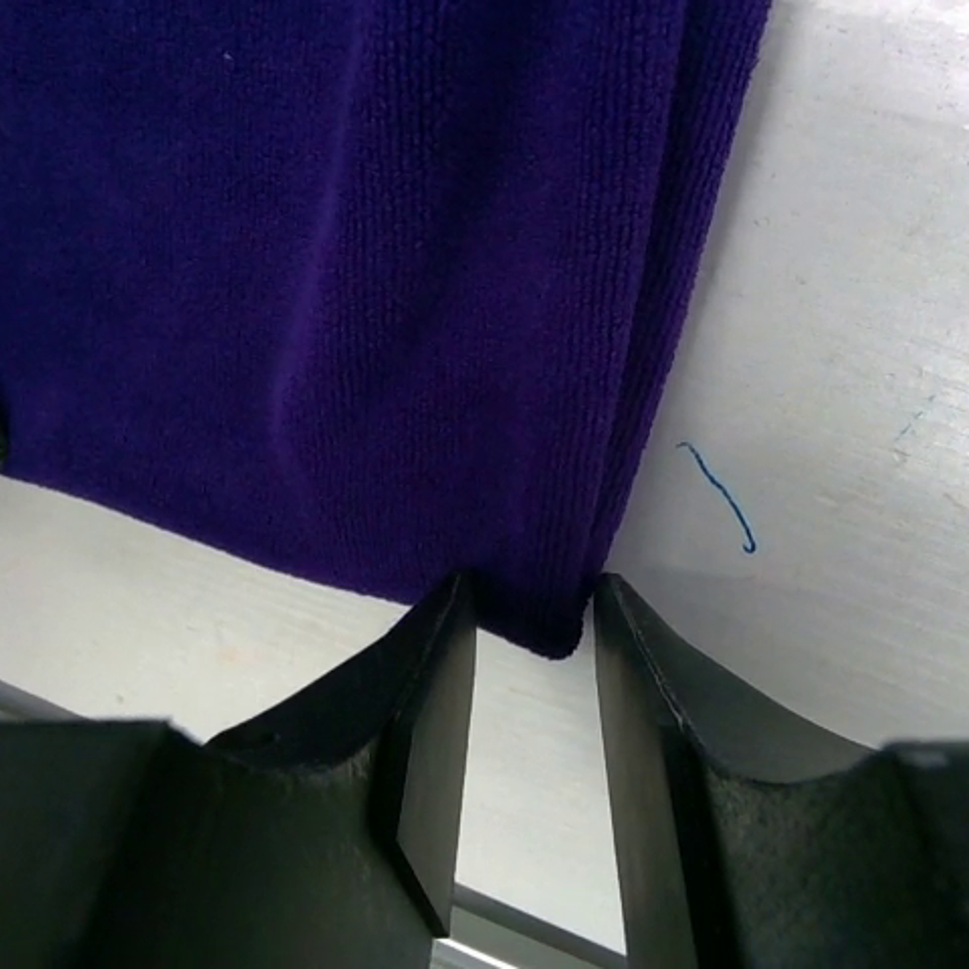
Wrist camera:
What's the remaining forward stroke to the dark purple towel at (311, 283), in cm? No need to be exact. 3 cm.
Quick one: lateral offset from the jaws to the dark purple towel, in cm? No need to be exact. 4 cm to the left.
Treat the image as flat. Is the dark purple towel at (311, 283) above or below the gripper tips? Above.
